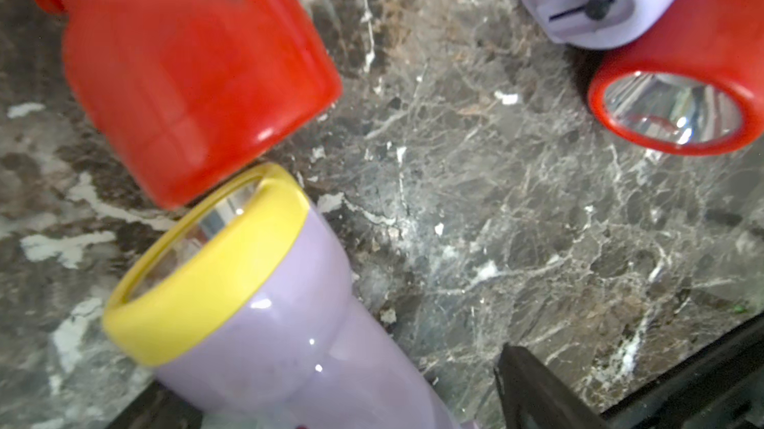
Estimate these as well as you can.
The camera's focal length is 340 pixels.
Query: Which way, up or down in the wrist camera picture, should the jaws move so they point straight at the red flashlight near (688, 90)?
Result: The gripper should go up.
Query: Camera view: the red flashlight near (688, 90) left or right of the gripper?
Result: For the red flashlight near (688, 90), it's right.
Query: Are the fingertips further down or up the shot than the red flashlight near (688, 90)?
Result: In the shot, the fingertips appear further down.
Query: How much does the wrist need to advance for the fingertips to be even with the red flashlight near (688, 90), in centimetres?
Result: Around 3.9 centimetres to go.
